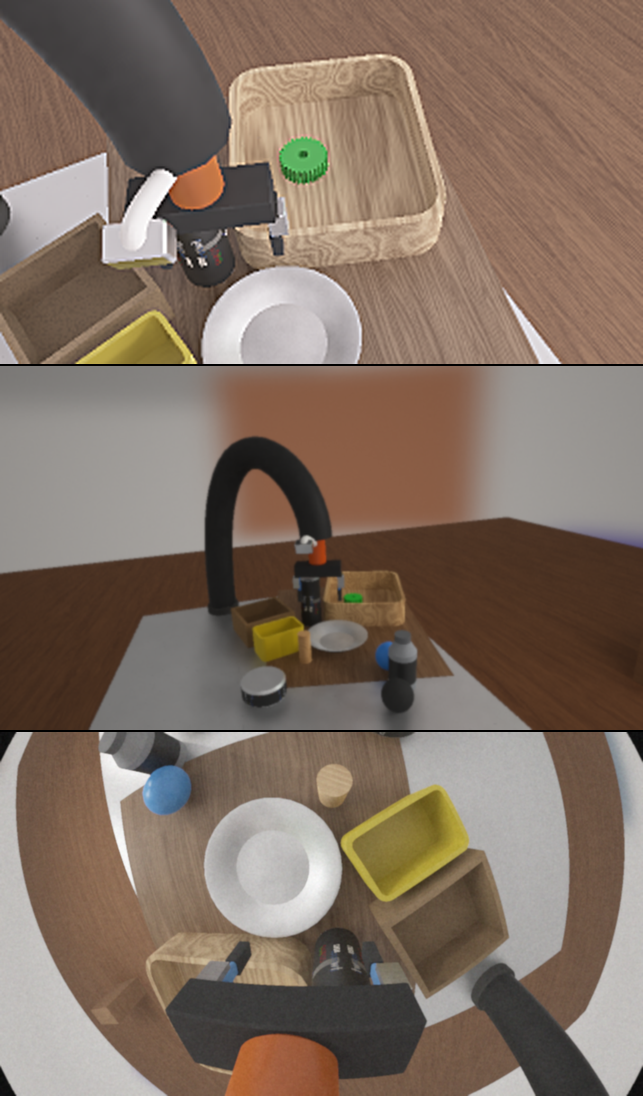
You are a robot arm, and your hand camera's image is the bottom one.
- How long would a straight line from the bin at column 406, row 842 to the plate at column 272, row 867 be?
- My estimate is 14.6 cm.
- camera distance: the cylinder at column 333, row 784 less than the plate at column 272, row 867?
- Yes
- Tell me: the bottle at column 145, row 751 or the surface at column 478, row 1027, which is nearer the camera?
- The closer one is the bottle at column 145, row 751.
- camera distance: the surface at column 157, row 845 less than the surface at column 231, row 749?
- No
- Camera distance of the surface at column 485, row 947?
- Around 20.6 cm.
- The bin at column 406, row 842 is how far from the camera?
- It's roughly 21.7 cm from the lens.
